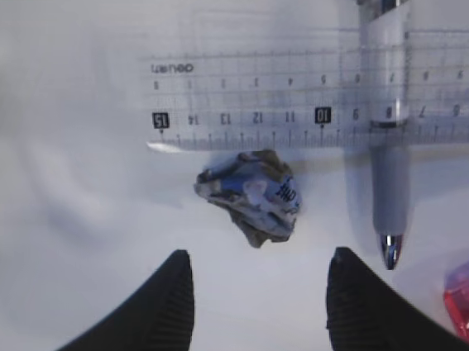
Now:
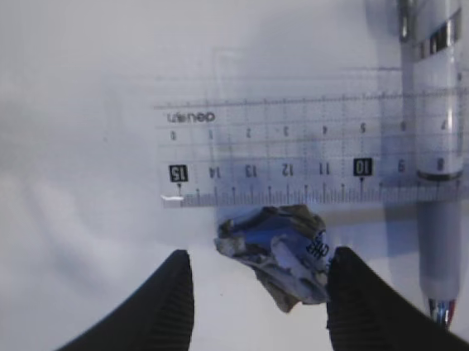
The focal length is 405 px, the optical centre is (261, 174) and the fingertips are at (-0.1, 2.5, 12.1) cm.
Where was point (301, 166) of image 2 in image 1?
[270, 114]
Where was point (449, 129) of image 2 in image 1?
[397, 81]
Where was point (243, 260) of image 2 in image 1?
[218, 199]
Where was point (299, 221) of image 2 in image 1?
[268, 164]
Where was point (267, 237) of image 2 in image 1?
[241, 182]
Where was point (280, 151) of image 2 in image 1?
[252, 101]
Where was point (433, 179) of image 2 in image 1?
[383, 126]
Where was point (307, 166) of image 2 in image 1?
[275, 114]
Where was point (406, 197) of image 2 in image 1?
[360, 142]
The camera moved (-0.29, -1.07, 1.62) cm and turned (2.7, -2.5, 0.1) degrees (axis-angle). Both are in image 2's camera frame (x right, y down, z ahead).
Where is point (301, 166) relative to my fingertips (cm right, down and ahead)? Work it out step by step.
Match in image 1: (270, 114)
Lens distortion: small
With the camera's turn undone = (270, 114) rotated by (-2.7, 2.5, -0.1) degrees = (288, 133)
Disparity in y = 133 − 166 = -33 px
Pixels from centre = 133 − 174 = -41 px
Depth = (focal length × move down − pixels from centre × move ahead) / disparity = (405 × (-1.07) − (-41) × 1.62) / (-33) = (-433.35 − (-66.42)) / (-33) = -366.93 / (-33) = 11.1 cm
Right of the camera = (x − centre x) × depth / focal length = (301 − 261) × 11.1 / 405 = 1.1 cm
Down from the camera = (y − centre y) × depth / focal length = (166 − 174) × 11.1 / 405 = -0.2 cm
From the fingertips = (right, down, depth) − fingertips = (1.1, -0.2, 11.1) − (-0.1, 2.5, 12.1) = (1.2, -2.7, -1.0) cm
Between the fingers? no
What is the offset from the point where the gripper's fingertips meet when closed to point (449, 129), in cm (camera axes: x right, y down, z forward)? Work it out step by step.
Match in image 1: (397, 81)
Lens distortion: small
With the camera's turn undone = (397, 81) rotated by (-2.7, 2.5, -0.1) degrees = (415, 99)
Disparity in x = 415 − 449 = -34 px
Pixels from centre = 415 − 261 = 154 px
Depth = (focal length × move right − pixels from centre × move ahead) / disparity = (405 × (-0.29) − 154 × 1.62) / (-34) = (-117.45 − 249.48) / (-34) = -366.93 / (-34) = 10.8 cm
Right of the camera = (x − centre x) × depth / focal length = (449 − 261) × 10.8 / 405 = 5.0 cm
Down from the camera = (y − centre y) × depth / focal length = (129 − 174) × 10.8 / 405 = -1.2 cm
From the fingertips = (right, down, depth) − fingertips = (5.0, -1.2, 10.8) − (-0.1, 2.5, 12.1) = (5.1, -3.7, -1.3) cm
Between the fingers? no
